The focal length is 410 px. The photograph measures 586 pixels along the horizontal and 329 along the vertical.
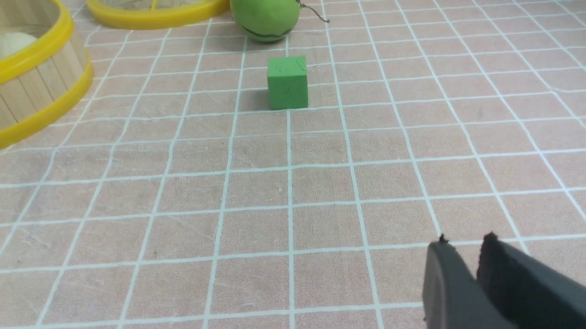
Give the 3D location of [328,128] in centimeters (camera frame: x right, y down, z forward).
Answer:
(2.4, -3.8, 36.1)

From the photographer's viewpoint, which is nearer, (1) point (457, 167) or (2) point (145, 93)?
(1) point (457, 167)

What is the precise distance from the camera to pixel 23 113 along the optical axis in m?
0.362

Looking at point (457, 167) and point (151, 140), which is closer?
point (457, 167)

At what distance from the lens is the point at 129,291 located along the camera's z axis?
25.5 centimetres

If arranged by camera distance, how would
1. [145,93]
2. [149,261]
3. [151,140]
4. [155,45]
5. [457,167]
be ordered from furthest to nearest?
[155,45], [145,93], [151,140], [457,167], [149,261]

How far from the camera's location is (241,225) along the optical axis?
0.942 ft

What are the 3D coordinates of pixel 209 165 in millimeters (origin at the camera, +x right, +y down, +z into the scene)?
(-74, -6, 334)

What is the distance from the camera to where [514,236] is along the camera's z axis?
0.886 ft

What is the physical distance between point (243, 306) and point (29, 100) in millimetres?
275

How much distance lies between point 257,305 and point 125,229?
0.114 metres

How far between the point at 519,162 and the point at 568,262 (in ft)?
0.296

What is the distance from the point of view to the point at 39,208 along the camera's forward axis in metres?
0.309

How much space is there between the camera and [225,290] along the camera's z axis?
251mm

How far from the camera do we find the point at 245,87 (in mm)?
414

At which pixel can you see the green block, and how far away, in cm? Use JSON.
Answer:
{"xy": [287, 83], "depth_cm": 36.8}

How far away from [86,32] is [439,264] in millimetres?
560

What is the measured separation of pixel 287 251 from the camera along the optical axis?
0.270 meters
